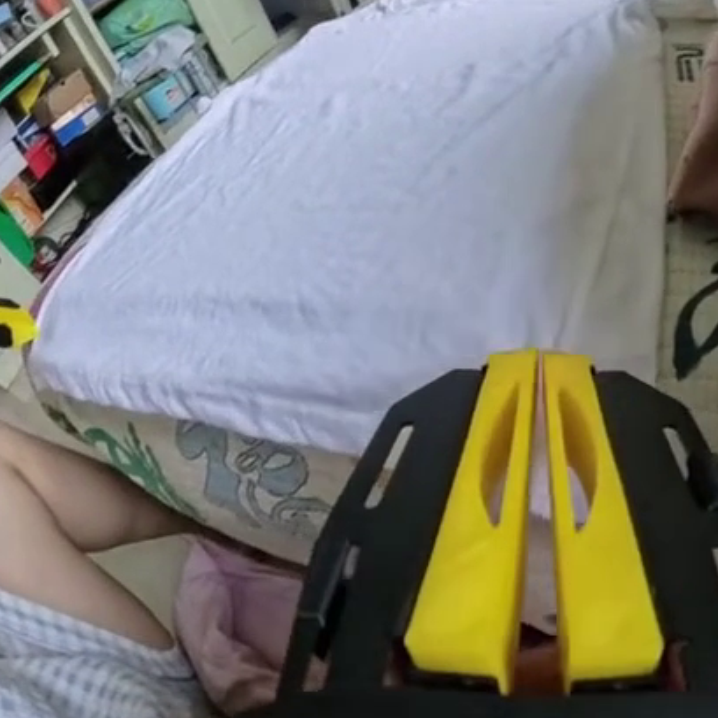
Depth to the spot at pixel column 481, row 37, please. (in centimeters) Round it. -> 44 cm
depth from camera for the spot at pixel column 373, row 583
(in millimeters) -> 71 mm
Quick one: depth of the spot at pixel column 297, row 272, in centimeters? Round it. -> 30 cm
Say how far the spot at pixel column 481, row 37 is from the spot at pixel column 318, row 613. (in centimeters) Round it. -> 53 cm
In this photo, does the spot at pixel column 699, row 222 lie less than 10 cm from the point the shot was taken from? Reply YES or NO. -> NO
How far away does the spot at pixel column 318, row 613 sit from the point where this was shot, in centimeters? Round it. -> 7 cm
